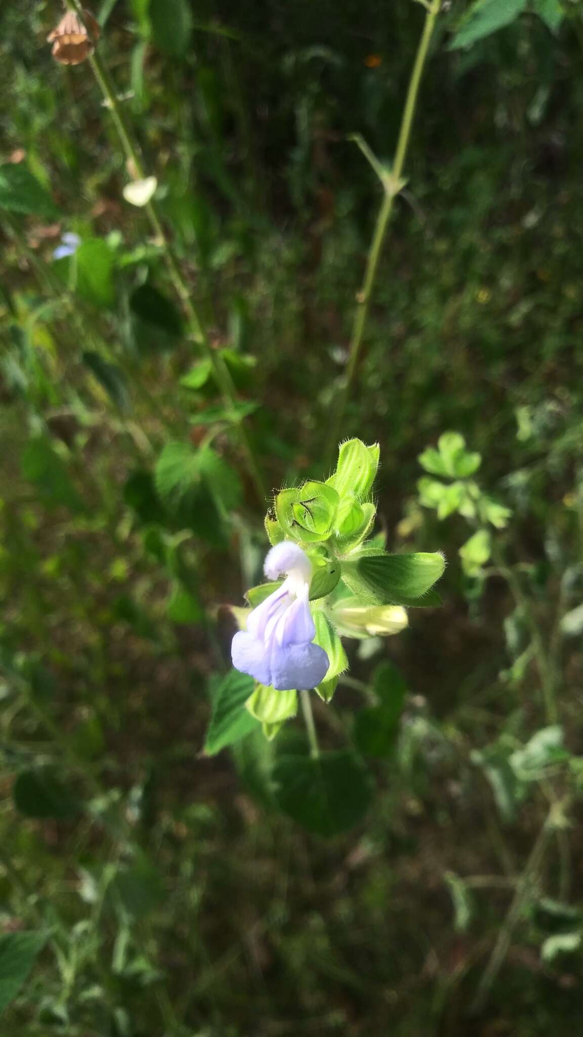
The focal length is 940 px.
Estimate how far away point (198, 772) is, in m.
0.335
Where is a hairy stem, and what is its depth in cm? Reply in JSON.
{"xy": [309, 724], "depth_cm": 18.1}
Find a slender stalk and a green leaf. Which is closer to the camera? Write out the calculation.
Slender stalk: at (516, 906), depth ≈ 26.6 cm
Green leaf: at (394, 576), depth ≈ 13.1 cm
Comparison: 13.1 < 26.6
Closer to the camera: green leaf
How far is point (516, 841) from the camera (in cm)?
31.4
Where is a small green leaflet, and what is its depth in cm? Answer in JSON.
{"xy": [231, 713], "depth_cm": 16.9}
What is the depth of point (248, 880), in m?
0.313
